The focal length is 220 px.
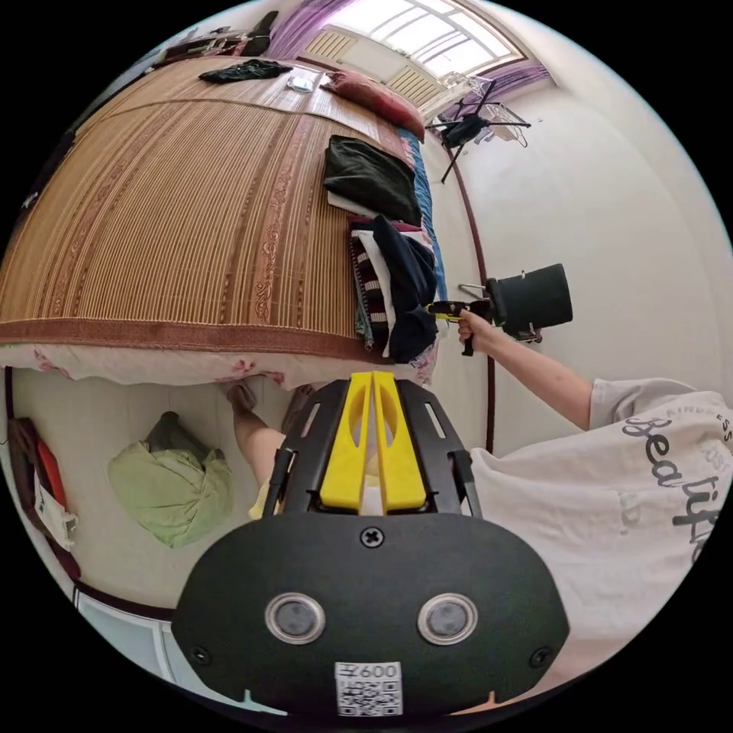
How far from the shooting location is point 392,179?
33.78 inches
